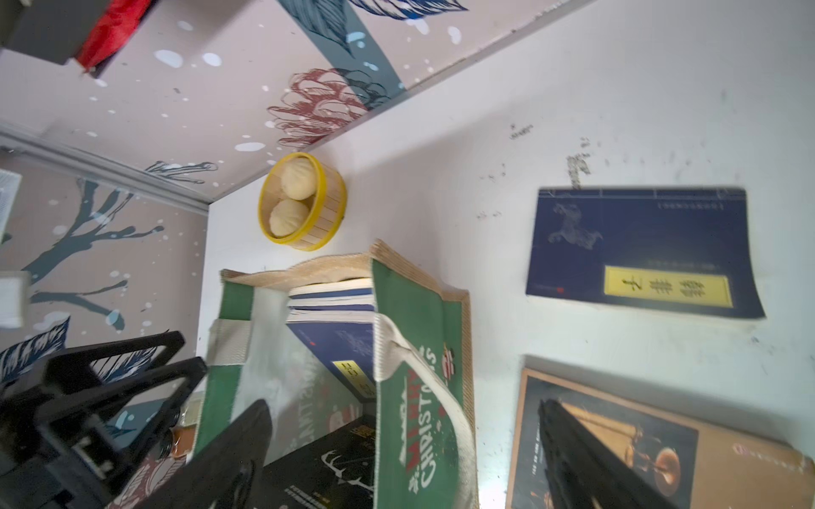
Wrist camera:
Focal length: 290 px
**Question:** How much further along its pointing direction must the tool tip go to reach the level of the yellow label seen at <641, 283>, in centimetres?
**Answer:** around 18.4 cm

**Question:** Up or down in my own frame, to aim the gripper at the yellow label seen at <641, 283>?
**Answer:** down

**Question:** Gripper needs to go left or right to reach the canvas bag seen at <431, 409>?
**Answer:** right

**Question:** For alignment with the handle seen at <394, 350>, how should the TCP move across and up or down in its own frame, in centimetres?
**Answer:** 0.8 cm to the left, then 5.7 cm down

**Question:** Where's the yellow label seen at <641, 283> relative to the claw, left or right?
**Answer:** right

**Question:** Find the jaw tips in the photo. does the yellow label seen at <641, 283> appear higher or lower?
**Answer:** higher

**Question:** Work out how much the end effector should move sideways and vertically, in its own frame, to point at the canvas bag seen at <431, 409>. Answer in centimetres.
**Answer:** 2.4 cm to the right, then 16.6 cm down

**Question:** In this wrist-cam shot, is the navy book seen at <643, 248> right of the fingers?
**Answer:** yes

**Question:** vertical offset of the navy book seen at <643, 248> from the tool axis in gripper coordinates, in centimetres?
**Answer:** 4.3 cm down

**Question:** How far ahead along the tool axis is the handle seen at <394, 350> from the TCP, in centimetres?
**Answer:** around 8.5 cm

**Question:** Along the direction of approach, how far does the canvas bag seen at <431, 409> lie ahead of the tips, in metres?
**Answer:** around 0.124 m

